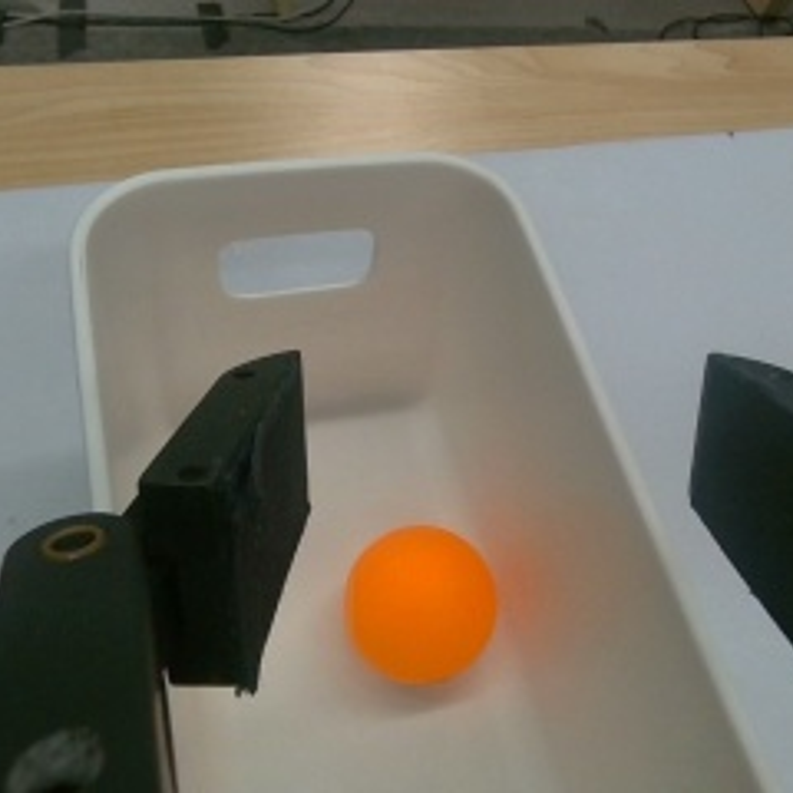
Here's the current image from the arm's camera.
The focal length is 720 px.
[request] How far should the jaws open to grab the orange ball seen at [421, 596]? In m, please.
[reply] 0.042 m
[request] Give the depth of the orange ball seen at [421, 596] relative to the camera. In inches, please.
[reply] 7.8 in
